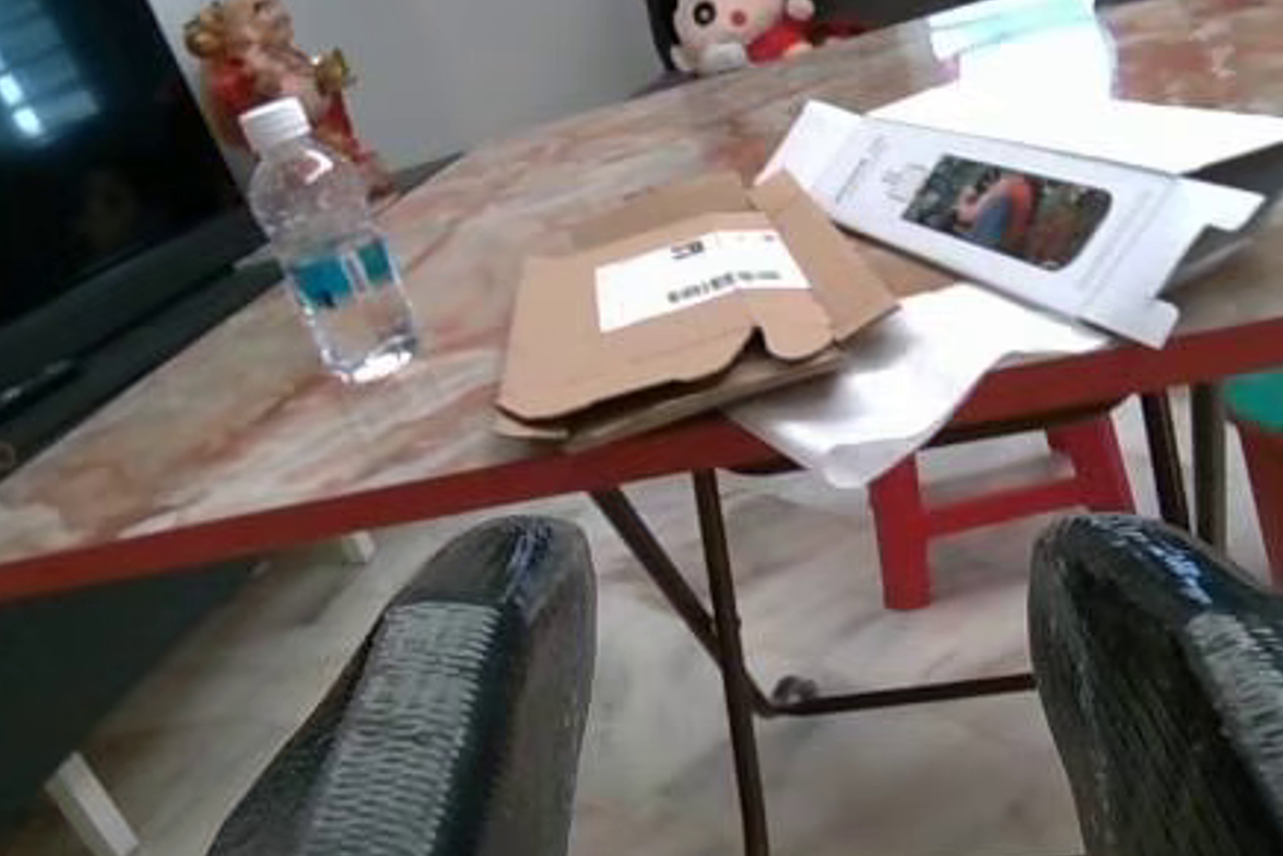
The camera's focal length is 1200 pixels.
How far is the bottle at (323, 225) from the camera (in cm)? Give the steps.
Physical size ≈ 13.8 cm
Edges: (266, 103), (392, 372)
Apparent size = √((392 − 266)² + (372 − 103)²) = 297 px
Distance from the camera = focal length × physical size / apparent size = 1200 × 13.8 / 297 = 55.8 cm
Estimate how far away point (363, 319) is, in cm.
58.9
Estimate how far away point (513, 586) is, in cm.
7.7
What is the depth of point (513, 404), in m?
0.46
